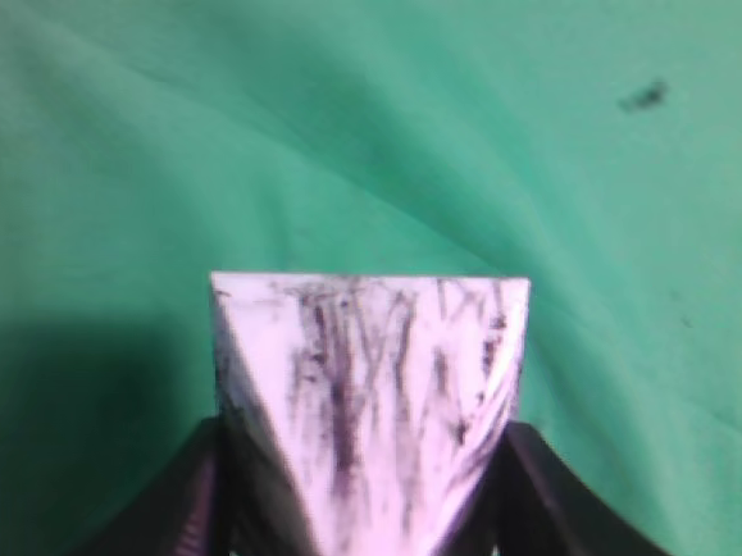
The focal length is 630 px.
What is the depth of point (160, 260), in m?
0.248
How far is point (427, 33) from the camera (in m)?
0.246
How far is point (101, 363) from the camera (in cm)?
24.4
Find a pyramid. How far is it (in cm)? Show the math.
Position in the image: (369, 390)
Endpoints: (230, 442), (497, 448)
Apparent size = sqrt((497 - 230)^2 + (448 - 442)^2) = 267 px
True size ≈ 4.4 cm
Depth = focal length * true size / apparent size = 630 * 4.4 / 267 = 10.4 cm
